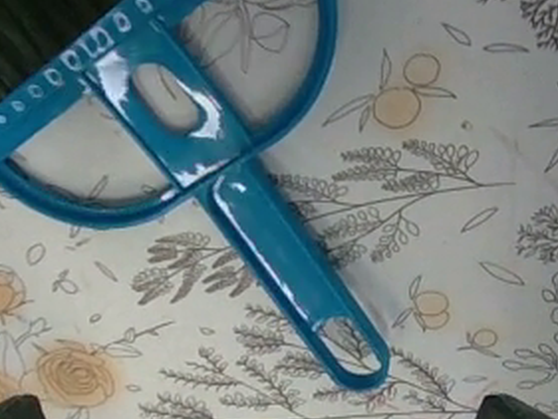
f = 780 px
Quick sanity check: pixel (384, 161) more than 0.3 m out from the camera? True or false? false
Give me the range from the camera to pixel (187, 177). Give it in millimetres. 209
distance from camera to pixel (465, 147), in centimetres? 20
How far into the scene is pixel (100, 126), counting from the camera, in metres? 0.21
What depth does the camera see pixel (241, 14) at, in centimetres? 19
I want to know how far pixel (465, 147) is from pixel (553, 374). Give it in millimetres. 80
